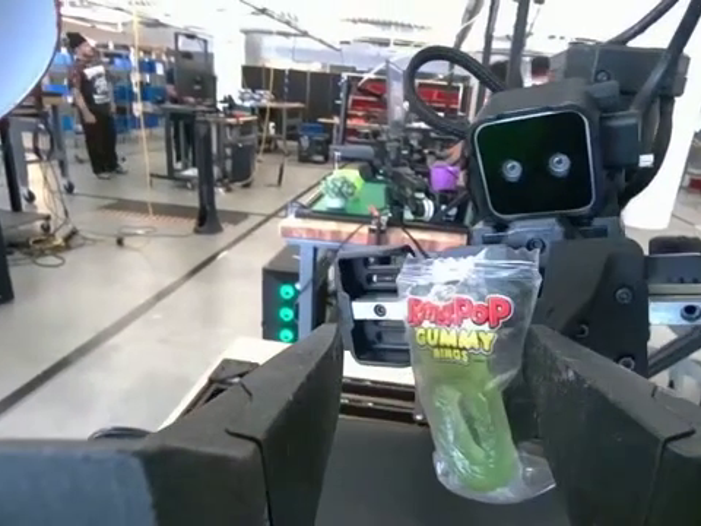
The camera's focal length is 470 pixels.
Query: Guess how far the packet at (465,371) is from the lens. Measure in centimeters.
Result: 10.8 cm
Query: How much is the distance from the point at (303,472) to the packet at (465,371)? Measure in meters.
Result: 0.048 m
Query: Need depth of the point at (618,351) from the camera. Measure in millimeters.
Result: 151 mm
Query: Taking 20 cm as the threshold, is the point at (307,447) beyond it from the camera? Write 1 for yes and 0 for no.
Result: 0
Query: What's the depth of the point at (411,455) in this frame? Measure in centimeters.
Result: 62.3 cm
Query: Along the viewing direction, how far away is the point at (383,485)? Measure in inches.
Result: 22.6 in
